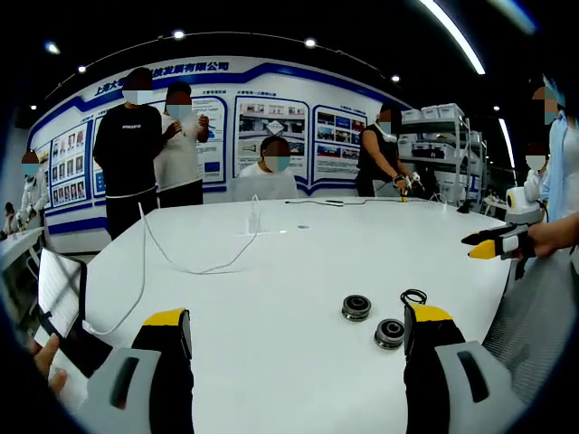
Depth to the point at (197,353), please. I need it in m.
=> 0.17 m
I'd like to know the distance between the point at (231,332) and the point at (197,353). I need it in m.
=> 0.06 m
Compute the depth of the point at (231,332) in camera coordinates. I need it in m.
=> 0.21 m
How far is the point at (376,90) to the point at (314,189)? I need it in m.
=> 2.10 m
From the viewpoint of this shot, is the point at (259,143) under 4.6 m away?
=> yep
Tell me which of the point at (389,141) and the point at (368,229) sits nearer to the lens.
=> the point at (368,229)
